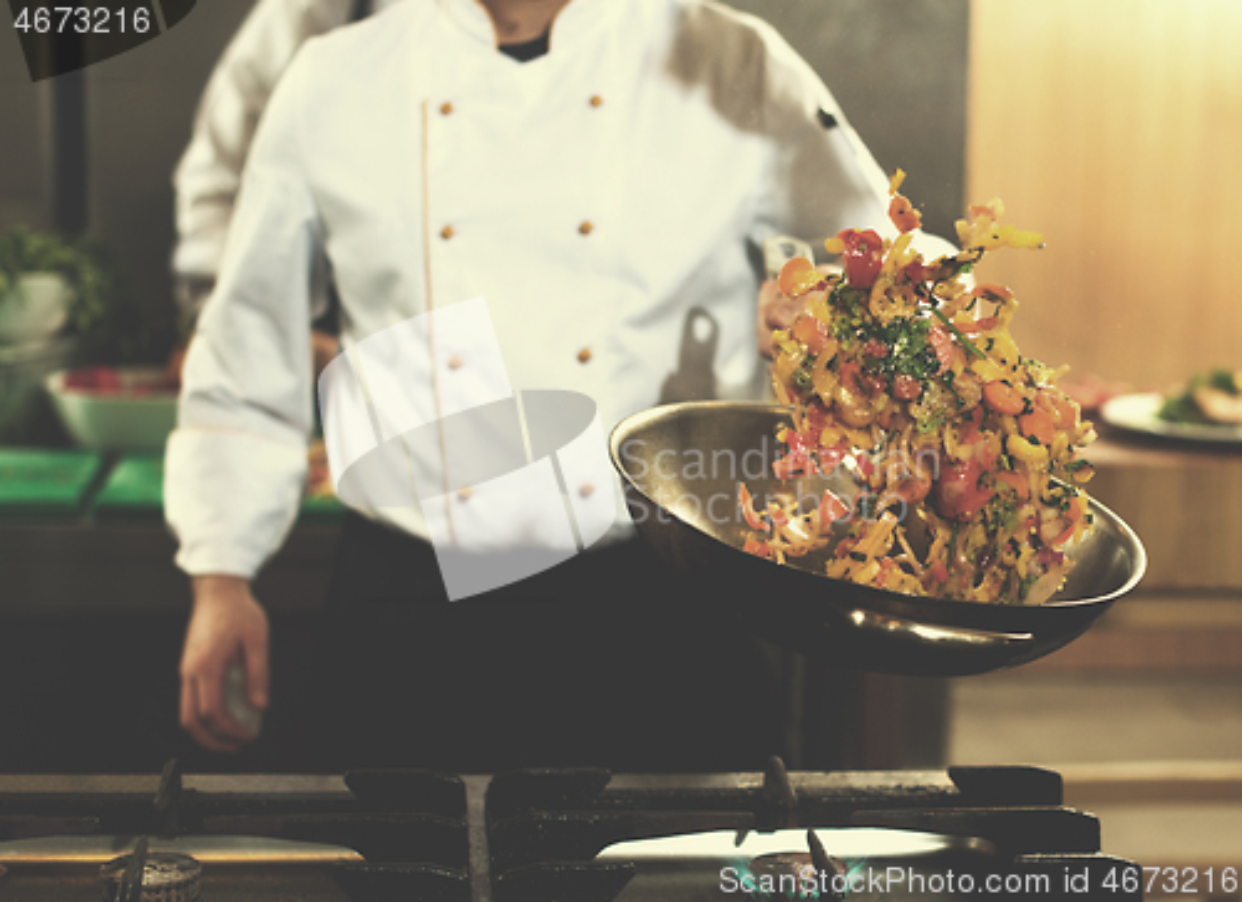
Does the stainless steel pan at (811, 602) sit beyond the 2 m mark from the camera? No.
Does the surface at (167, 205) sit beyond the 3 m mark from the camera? No.
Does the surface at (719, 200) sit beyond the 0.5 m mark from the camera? Yes.
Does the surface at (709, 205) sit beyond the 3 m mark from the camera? No.
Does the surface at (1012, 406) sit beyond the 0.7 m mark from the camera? Yes.
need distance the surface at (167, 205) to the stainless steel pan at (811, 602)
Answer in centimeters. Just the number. 61.7
